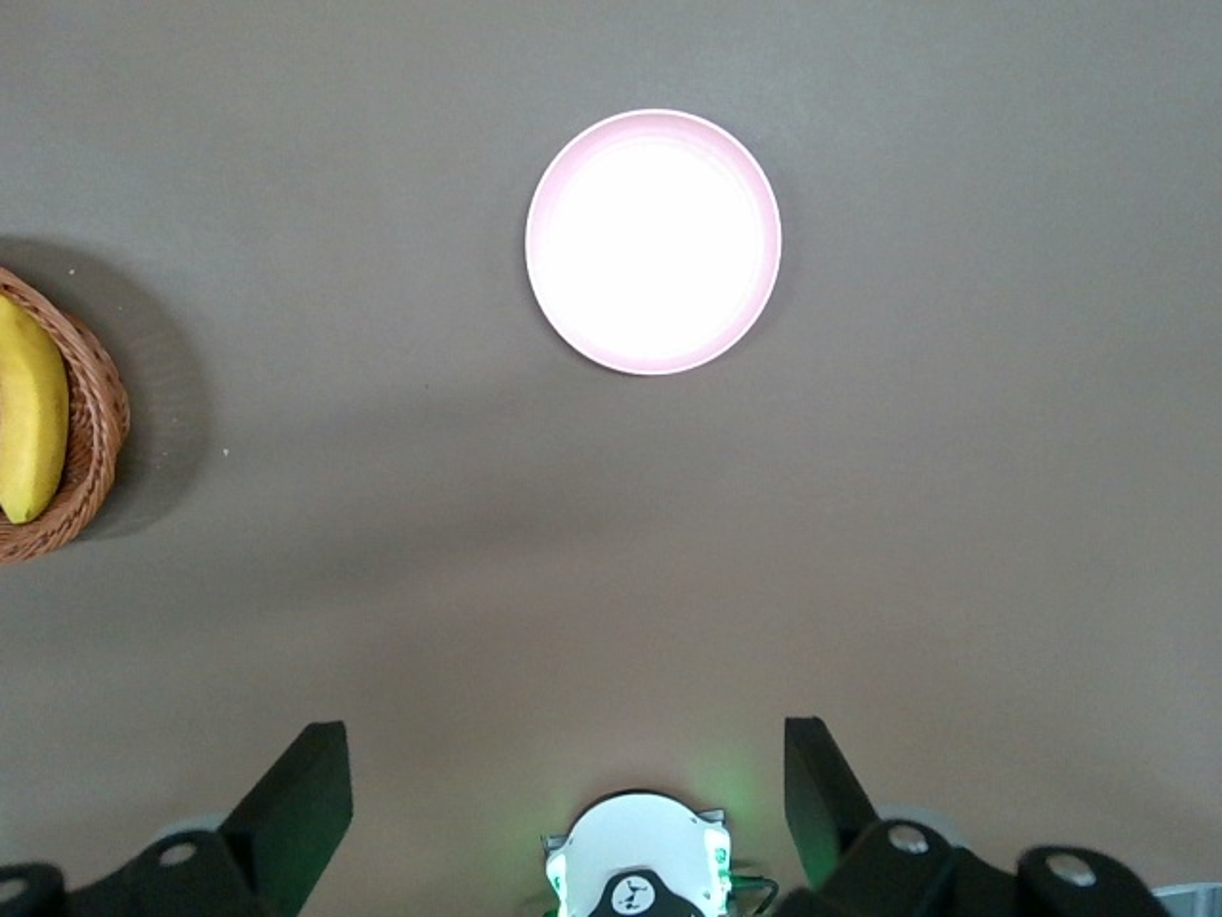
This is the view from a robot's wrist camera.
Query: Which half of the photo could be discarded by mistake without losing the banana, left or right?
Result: right
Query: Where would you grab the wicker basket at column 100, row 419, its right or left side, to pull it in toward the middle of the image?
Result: right
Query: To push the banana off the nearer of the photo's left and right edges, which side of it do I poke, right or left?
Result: right
